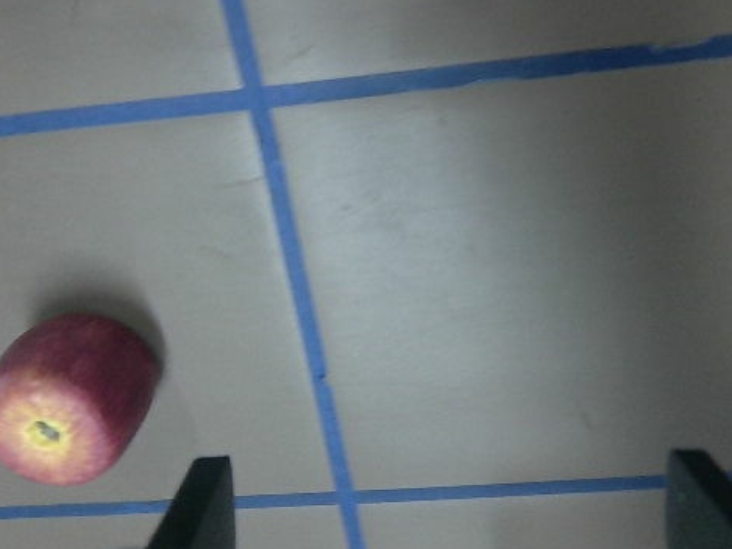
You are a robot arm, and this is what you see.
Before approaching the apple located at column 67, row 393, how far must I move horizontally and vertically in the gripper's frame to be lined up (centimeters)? Go 15.9 centimeters left and 4.4 centimeters down.
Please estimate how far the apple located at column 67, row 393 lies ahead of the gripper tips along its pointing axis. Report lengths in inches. 6.3 inches from the fingertips.
